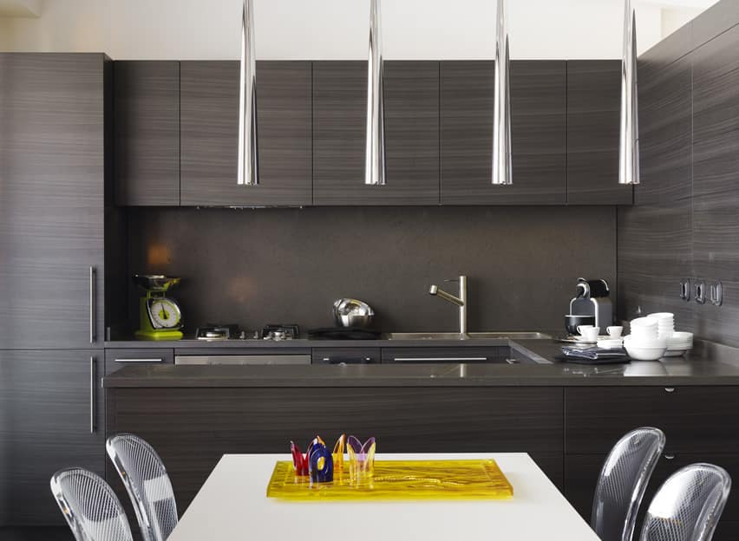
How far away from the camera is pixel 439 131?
5008 mm

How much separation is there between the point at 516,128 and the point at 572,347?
5.29 feet

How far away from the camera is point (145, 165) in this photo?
495 cm

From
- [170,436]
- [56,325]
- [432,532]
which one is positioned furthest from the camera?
[56,325]

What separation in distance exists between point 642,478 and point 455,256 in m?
3.21

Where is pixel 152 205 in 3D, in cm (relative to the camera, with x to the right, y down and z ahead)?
(-127, -38, 496)

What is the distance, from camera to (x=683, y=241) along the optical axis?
423 cm

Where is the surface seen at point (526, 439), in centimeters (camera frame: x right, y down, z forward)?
(60, 64, 322)

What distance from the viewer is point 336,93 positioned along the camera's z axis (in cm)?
498

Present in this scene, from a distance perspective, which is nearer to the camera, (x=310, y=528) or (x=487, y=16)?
(x=310, y=528)

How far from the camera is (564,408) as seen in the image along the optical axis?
321cm

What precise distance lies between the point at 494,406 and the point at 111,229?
270 cm

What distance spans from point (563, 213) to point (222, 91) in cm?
227

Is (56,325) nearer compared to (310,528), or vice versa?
(310,528)

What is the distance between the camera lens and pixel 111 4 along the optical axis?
5266 millimetres

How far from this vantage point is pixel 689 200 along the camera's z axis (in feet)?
13.6

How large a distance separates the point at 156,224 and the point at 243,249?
57 centimetres

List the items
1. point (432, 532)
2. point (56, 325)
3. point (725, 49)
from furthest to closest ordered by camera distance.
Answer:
point (56, 325) → point (725, 49) → point (432, 532)

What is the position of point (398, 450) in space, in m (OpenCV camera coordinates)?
(0.11, 0.68, 3.20)

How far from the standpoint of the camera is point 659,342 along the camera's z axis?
3619 millimetres

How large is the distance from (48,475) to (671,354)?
3348 mm

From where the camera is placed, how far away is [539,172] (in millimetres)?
5023

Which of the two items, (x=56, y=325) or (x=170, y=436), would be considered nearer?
(x=170, y=436)
